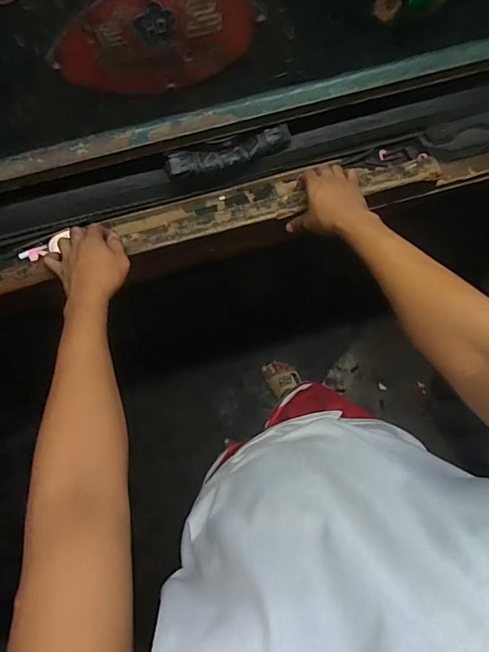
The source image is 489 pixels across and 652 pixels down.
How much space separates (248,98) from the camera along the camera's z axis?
22.22 inches

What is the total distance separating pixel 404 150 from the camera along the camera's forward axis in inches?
26.25

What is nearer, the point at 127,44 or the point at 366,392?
the point at 127,44

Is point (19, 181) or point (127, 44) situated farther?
point (19, 181)

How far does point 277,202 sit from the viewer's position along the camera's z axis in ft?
2.029

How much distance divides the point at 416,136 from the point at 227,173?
30.4 cm

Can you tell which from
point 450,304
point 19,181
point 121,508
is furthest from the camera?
point 19,181

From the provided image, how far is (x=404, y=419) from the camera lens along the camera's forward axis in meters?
1.462

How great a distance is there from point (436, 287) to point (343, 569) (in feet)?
0.936

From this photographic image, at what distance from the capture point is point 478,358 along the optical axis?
37.5 centimetres

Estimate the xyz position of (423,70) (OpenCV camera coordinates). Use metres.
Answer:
(0.251, -0.359, 0.587)

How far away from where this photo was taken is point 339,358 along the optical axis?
1544 millimetres

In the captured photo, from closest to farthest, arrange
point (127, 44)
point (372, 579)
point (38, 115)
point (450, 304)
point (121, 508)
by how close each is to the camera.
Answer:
point (372, 579) < point (121, 508) < point (450, 304) < point (127, 44) < point (38, 115)

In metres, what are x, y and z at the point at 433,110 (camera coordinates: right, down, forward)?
(0.287, -0.326, 0.635)

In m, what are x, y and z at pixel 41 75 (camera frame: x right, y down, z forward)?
(-0.222, -0.274, 0.459)

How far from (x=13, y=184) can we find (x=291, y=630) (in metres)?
0.600

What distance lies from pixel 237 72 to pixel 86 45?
0.581ft

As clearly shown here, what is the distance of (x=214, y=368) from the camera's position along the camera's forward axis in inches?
59.05

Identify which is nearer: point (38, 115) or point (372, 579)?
point (372, 579)

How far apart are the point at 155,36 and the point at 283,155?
0.241 metres

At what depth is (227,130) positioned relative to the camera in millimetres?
576

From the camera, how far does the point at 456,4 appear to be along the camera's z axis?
0.510 metres

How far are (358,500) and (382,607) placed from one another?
0.326 feet
